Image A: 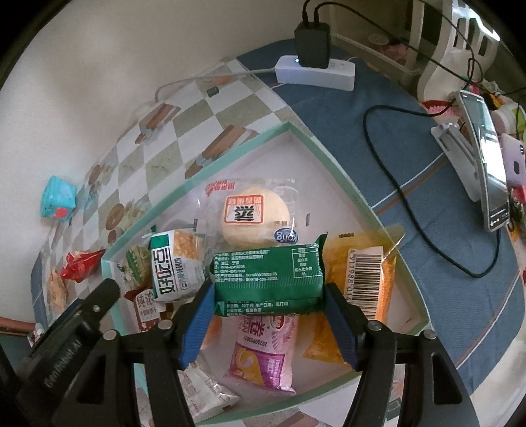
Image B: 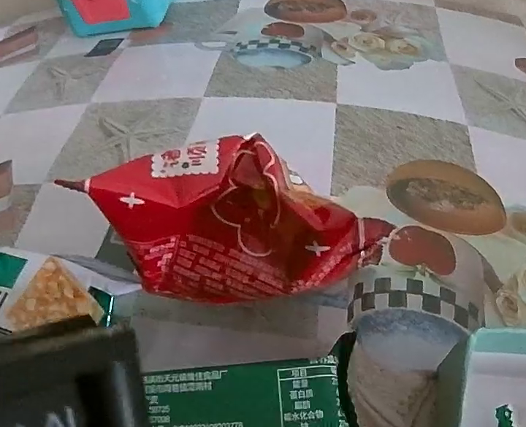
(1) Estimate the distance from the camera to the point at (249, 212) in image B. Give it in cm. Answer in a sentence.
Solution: That's 11.4 cm.
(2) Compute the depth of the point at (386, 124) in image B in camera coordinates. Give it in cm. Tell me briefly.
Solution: About 21.1 cm from the camera.
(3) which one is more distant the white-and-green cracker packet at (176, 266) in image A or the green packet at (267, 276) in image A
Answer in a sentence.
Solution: The white-and-green cracker packet, it's more distant.
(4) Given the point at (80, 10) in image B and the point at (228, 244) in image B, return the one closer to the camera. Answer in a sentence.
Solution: The point at (228, 244) in image B is nearer.
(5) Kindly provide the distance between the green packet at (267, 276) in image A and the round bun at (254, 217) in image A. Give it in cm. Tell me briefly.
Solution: 5.1 cm
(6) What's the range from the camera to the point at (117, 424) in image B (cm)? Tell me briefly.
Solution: About 5.8 cm from the camera.
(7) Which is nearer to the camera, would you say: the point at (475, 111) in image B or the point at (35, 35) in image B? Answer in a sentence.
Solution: The point at (475, 111) in image B is closer to the camera.
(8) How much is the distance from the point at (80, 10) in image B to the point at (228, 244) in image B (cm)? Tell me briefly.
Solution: Somewhere around 24.5 cm.
